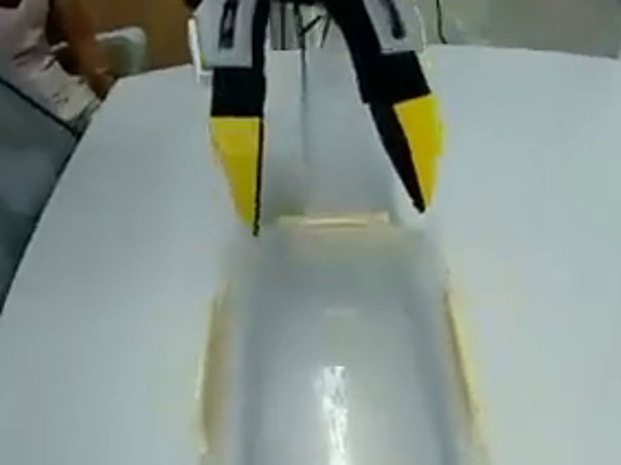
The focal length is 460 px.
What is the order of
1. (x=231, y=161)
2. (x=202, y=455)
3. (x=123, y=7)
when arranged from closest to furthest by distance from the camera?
(x=231, y=161), (x=202, y=455), (x=123, y=7)

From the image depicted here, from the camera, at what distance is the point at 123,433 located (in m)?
0.236

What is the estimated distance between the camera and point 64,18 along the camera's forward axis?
0.867 meters

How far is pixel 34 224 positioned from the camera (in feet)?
1.238

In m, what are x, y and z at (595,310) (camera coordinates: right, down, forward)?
(0.191, 0.051, 0.266)

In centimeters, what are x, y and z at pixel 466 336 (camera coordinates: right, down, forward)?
(9.4, 6.3, 26.5)

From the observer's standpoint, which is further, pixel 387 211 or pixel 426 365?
pixel 387 211

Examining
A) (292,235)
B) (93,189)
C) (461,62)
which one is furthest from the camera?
(461,62)

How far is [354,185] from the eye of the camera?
1.210 feet

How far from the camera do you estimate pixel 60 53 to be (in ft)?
3.067

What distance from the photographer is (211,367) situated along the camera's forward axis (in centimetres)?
26.5

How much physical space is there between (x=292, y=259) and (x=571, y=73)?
18.30 inches

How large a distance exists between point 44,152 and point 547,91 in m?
0.557

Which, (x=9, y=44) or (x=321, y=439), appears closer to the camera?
(x=321, y=439)

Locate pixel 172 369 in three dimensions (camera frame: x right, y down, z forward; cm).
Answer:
(-8.5, 8.2, 26.5)

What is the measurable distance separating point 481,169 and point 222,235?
0.221 metres

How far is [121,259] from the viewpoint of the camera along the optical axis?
13.08 inches

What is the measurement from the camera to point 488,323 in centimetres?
26.9

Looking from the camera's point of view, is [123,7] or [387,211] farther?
[123,7]

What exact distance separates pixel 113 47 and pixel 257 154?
39.27 inches

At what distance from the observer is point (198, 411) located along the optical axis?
0.245 meters

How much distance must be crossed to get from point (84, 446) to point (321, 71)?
1.483ft

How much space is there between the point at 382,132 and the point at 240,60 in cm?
6.9
